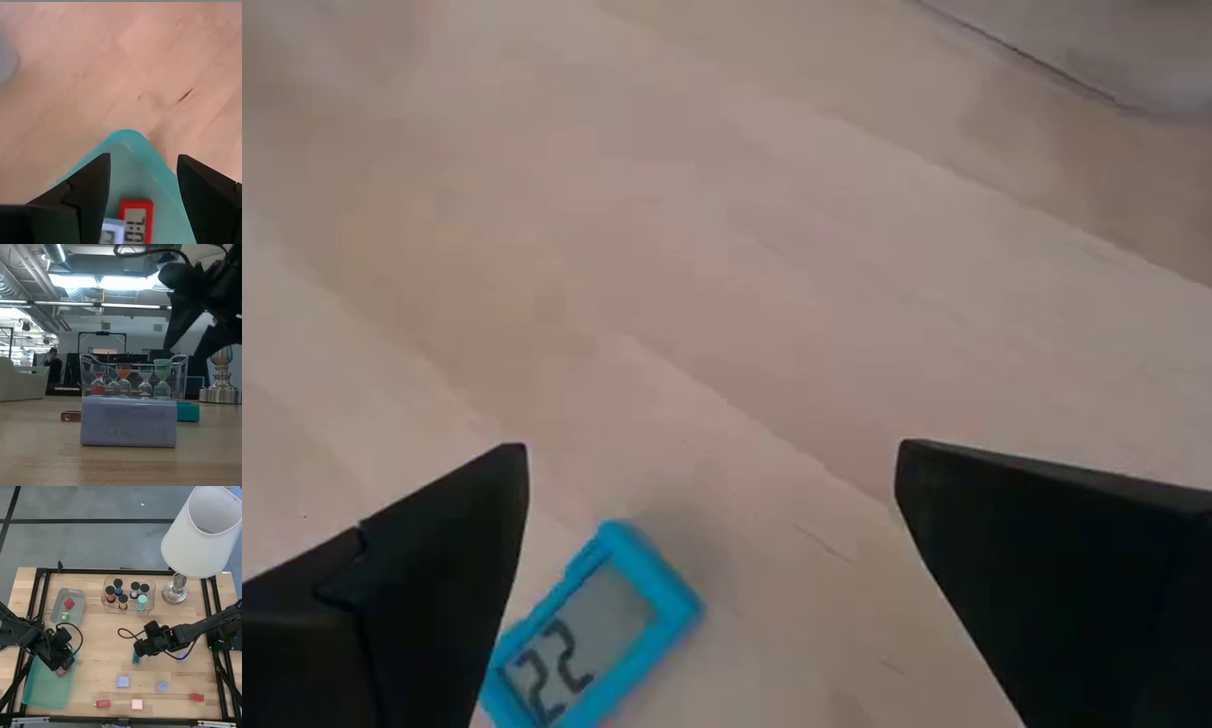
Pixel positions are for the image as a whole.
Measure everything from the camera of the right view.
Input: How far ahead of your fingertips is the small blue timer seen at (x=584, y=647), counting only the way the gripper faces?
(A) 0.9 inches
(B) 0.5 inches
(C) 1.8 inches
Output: (C)
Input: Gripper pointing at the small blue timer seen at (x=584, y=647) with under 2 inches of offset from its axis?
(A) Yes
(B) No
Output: (B)
